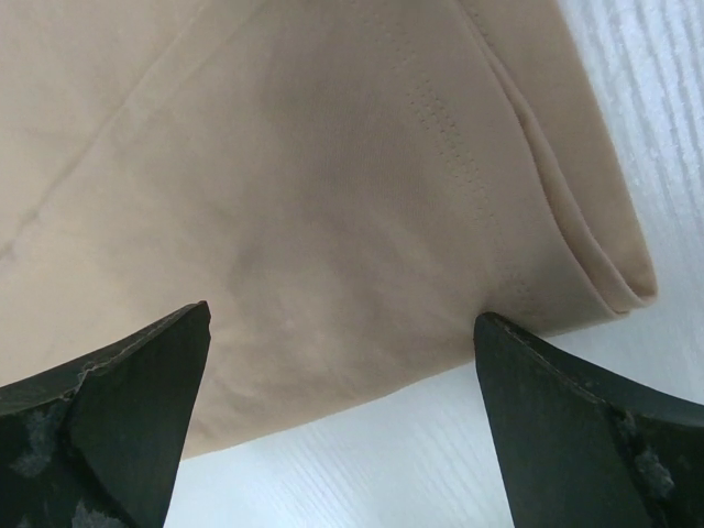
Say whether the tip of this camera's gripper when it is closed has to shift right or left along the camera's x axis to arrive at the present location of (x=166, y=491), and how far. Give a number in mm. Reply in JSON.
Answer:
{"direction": "left", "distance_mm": 42}

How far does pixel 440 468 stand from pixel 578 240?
0.11 m

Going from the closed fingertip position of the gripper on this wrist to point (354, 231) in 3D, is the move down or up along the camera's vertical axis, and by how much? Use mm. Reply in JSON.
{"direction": "up", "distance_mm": 27}

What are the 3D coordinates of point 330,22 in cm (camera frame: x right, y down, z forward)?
(-0.6, -6.4, 12.5)

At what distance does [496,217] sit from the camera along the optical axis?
0.435 feet

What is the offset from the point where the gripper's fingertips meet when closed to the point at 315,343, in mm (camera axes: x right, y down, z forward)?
(-9, 11, 20)

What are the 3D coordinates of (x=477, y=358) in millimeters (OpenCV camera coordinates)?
(38, 28, 144)

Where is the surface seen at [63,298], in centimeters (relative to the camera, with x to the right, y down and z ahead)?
(-12.4, 1.5, 20.3)

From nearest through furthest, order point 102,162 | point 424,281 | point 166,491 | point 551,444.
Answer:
point 551,444 < point 166,491 < point 424,281 < point 102,162

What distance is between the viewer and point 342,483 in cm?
20.9

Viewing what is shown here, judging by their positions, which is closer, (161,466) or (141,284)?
(161,466)

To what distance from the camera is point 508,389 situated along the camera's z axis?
11.7 cm

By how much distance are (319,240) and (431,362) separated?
0.183 ft

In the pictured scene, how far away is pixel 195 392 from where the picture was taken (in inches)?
5.40

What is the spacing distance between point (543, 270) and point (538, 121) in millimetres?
40

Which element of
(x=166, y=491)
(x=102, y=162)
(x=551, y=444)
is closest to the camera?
(x=551, y=444)

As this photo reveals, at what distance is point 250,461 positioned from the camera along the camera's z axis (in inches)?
8.62

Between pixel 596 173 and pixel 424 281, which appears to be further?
pixel 424 281

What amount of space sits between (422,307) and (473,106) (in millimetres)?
61

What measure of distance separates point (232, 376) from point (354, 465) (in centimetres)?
6.5

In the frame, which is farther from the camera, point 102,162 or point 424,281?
point 102,162

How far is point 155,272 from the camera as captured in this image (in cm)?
18.1

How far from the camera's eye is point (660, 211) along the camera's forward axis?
0.12 meters

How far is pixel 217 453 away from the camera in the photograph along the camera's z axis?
223 mm

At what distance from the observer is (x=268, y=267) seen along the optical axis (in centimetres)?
16.4

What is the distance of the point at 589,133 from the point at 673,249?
40 mm

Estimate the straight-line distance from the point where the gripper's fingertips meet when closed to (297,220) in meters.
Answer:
0.03
